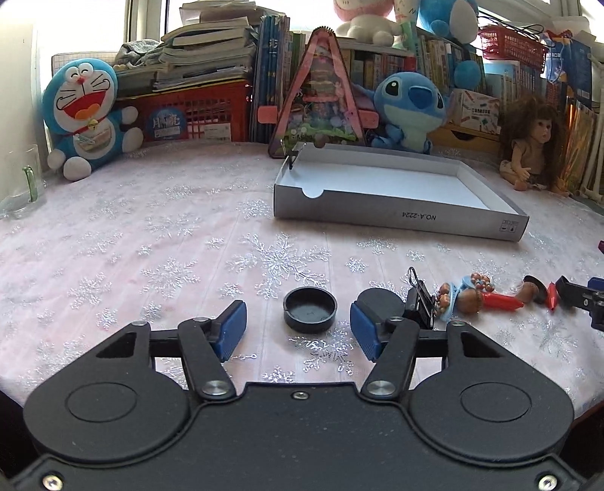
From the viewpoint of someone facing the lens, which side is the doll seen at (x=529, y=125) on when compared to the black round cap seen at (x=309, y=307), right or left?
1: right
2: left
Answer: 2: left
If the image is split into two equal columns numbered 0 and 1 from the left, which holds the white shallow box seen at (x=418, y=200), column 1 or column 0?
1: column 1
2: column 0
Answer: 1: column 1
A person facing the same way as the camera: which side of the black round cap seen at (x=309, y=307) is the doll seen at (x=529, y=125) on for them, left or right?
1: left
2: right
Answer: 2: right
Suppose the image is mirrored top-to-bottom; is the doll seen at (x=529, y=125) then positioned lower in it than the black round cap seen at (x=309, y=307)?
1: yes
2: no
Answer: 1: yes
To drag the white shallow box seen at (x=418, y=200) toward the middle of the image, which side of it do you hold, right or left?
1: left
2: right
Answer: 1: left
